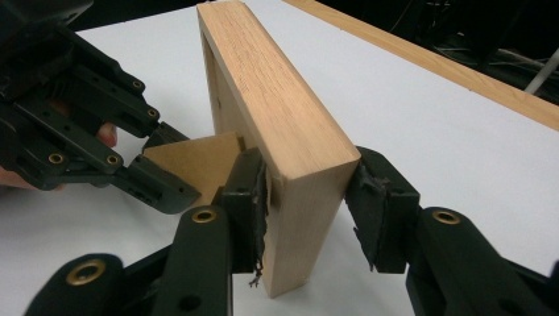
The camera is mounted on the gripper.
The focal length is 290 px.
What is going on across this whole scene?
Two black grippers are working around a pale wooden object standing on a white tabletop. The nearer one has its fingers on either side of the wood, and the one on the left is at a flat tan piece that juts out from it. A wooden strip runs along the far side of the table, with a dark, cluttered area beyond it.

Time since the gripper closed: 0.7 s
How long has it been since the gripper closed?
It has been 0.7 s since the gripper closed.

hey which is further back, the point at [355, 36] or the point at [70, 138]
point at [355, 36]

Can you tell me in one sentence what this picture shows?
A black gripper holds a light wooden, frame-like object upright over a white surface while another black gripper on the left touches a thin tan panel sticking out from it.

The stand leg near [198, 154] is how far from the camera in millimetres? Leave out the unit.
156

